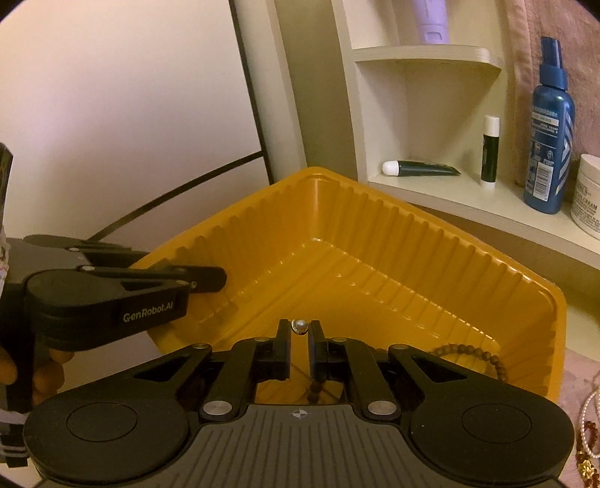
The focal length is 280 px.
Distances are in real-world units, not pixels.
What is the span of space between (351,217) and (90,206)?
0.304m

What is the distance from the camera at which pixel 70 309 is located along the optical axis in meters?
0.070

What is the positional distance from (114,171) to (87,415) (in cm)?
32.6

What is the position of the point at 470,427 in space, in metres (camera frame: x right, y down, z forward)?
(0.036, 0.036, 0.044)

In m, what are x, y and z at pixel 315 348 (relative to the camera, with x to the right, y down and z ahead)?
(0.005, 0.032, 0.097)

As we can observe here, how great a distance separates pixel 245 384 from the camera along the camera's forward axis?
0.066m

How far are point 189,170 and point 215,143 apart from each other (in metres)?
0.053

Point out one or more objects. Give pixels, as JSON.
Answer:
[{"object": "brown bead bracelet", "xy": [469, 355]}]

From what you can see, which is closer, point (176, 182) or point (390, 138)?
point (390, 138)

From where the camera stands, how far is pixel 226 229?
20.5 cm

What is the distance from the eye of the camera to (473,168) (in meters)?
0.257

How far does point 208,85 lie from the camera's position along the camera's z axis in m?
0.316

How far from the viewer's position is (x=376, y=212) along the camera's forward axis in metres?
0.236

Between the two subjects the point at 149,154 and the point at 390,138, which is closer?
the point at 390,138

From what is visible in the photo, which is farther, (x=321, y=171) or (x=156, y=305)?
(x=321, y=171)

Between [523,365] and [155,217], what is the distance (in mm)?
423

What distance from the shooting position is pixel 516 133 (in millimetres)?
190

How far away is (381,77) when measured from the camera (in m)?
0.227
